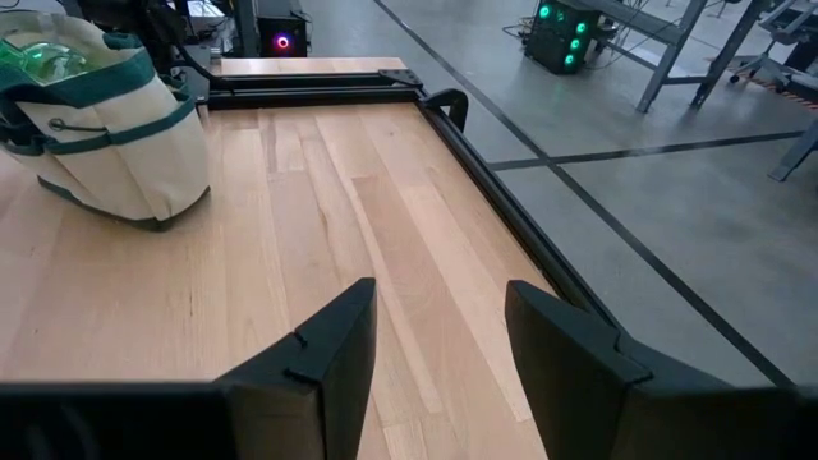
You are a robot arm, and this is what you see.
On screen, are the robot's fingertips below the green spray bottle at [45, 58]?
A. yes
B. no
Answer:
A
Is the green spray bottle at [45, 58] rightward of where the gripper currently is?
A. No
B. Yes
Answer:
A
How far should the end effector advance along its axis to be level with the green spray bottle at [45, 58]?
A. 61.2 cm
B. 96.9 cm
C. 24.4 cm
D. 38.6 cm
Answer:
C
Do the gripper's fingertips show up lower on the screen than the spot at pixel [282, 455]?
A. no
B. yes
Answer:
A
